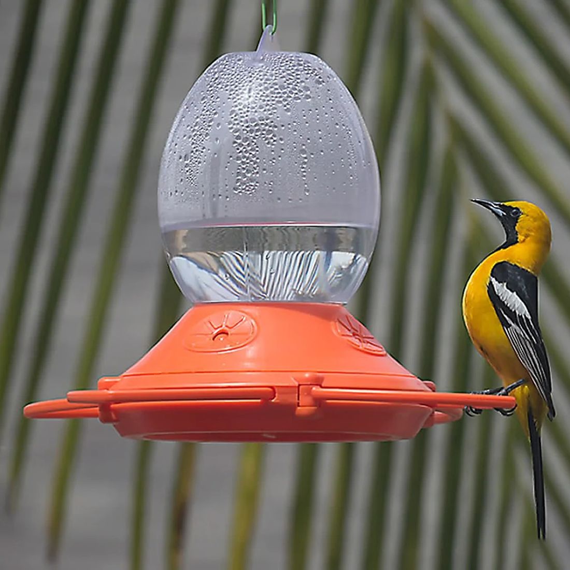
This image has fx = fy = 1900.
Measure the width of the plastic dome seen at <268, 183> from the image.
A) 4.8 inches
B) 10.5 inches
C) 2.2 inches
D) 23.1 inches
A

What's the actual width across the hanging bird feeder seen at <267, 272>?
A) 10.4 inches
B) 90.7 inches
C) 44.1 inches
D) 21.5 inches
A

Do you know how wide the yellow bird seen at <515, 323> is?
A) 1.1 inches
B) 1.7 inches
B

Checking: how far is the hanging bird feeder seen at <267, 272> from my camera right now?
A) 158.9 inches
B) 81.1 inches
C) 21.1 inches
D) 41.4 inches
D

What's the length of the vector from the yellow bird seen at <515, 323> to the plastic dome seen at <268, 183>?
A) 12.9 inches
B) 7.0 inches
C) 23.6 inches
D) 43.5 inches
B

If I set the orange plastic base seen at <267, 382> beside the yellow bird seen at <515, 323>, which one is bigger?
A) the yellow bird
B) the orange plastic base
B

